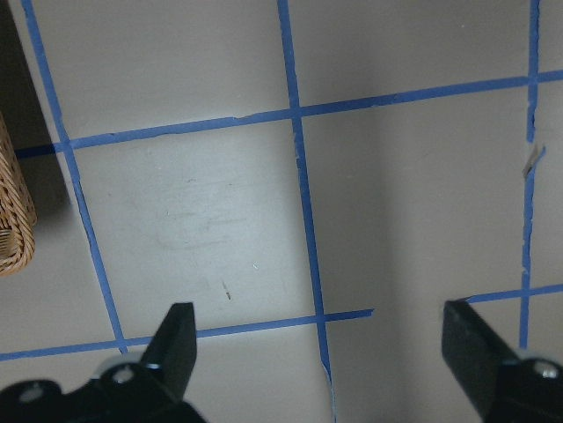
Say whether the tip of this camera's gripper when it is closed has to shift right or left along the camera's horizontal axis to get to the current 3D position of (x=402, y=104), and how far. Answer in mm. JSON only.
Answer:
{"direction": "right", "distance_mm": 104}

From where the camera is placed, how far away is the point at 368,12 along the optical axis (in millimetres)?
393

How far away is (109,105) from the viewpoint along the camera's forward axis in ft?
1.363

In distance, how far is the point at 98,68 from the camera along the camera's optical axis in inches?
15.95

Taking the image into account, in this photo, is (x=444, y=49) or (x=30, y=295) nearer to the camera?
(x=444, y=49)

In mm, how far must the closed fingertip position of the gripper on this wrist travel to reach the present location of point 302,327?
347

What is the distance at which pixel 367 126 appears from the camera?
1.391 feet

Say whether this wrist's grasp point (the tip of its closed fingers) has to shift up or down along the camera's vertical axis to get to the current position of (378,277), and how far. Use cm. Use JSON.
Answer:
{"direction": "down", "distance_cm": 3.8}

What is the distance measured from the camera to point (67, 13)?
1.281ft

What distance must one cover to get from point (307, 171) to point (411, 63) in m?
0.148

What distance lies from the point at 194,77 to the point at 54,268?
0.268 m

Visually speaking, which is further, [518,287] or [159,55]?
[518,287]

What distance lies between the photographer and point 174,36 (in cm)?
39.8

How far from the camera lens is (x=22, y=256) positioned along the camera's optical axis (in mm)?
404

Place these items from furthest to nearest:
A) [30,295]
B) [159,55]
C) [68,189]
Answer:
[30,295] > [68,189] > [159,55]

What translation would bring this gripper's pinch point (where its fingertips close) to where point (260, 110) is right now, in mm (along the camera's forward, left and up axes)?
(259, 40, 140)

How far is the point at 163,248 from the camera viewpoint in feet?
1.511

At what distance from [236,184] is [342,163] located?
0.115 metres

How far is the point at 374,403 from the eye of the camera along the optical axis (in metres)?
0.524

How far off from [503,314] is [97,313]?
0.480 meters

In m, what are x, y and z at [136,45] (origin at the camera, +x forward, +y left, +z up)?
(0.399, 0.148, 0.160)

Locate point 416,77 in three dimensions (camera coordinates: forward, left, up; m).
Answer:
(0.411, -0.127, 0.132)

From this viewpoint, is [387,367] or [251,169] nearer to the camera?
[251,169]

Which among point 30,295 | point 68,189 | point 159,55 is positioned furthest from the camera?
point 30,295

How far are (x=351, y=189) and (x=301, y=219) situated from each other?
6.3cm

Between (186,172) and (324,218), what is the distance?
15.5 centimetres

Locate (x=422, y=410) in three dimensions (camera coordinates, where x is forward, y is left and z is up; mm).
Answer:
(528, -172, -257)
